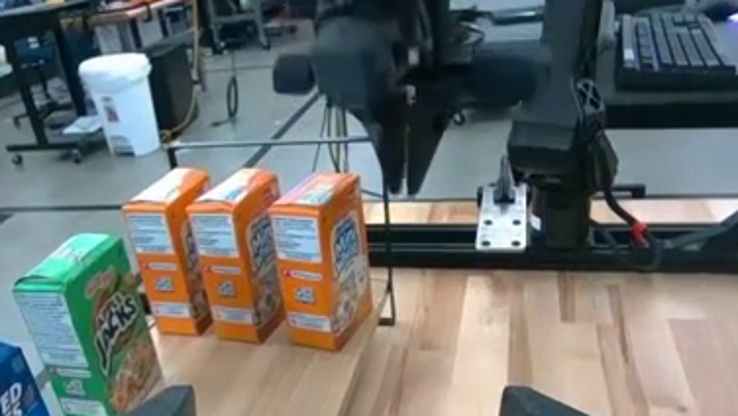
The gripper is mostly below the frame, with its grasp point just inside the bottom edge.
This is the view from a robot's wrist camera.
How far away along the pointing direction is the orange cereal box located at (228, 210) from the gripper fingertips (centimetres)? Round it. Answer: 37
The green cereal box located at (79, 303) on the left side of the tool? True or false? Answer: true
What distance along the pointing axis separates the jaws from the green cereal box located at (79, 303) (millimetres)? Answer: 286
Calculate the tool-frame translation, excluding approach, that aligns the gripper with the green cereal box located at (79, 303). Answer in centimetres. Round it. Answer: left by 15 / down by 8
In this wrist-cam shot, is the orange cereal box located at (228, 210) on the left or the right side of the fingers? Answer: left
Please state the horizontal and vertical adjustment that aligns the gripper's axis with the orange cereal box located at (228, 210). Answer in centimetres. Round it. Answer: left by 6 / down by 4
